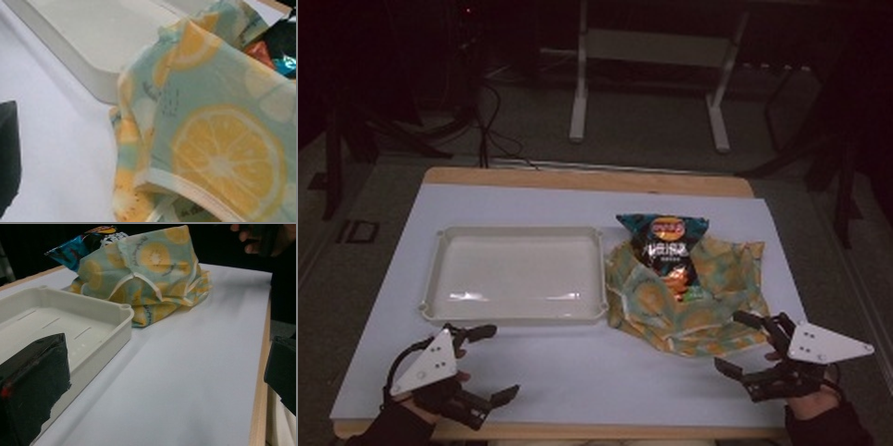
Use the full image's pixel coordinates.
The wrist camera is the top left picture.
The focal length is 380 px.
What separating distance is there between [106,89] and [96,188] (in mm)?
98

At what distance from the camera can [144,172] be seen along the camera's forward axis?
0.21 metres

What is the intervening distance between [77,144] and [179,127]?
0.434ft

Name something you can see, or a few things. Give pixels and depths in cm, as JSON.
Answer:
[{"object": "cloth bag", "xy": [220, 160], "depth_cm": 16.7}]

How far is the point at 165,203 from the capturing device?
0.21 m

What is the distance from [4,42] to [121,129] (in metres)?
0.22

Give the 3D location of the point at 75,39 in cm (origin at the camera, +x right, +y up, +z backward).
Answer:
(-8.3, 8.2, -42.5)

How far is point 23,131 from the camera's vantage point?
29.5 centimetres

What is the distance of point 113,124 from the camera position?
30.8 cm

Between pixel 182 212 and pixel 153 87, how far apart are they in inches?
2.96

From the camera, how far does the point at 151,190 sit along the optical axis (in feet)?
0.66

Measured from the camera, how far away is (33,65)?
14.68 inches

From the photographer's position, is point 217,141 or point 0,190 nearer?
point 0,190

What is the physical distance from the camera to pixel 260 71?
0.490 ft

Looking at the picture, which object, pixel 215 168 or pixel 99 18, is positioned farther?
pixel 99 18

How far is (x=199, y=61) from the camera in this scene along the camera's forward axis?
16.3cm

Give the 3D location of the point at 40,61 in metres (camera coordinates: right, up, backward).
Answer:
(-0.110, 0.051, -0.380)

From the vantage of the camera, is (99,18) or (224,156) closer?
(224,156)
